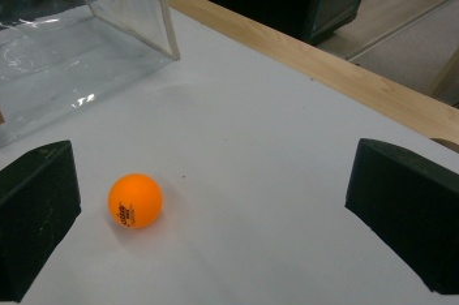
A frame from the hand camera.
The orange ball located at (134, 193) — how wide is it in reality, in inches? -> 1.5
